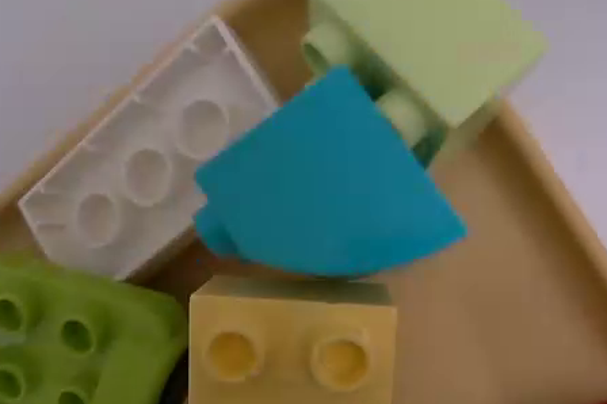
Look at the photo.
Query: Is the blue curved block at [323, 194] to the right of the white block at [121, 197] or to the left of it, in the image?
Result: right
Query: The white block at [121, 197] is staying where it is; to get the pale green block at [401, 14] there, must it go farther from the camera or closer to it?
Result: farther
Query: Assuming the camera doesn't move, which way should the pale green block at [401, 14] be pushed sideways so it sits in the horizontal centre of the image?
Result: left
